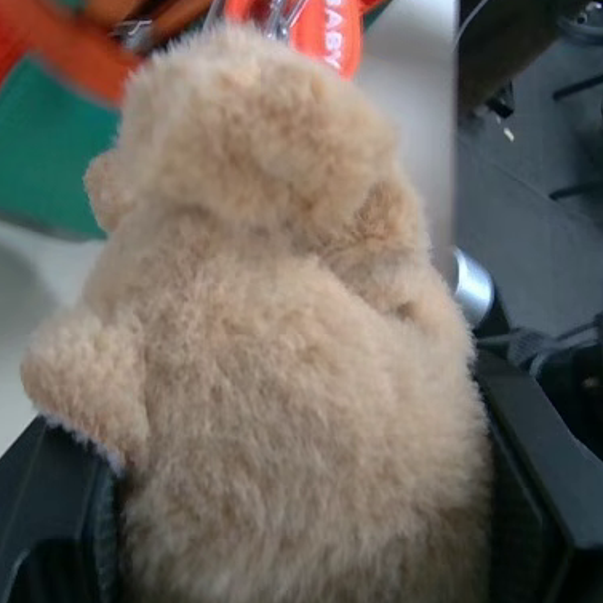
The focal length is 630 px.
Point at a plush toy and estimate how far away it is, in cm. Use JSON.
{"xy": [261, 355], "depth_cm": 6.9}
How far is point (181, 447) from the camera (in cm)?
6.8
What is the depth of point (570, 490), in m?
0.063
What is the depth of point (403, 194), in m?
0.077
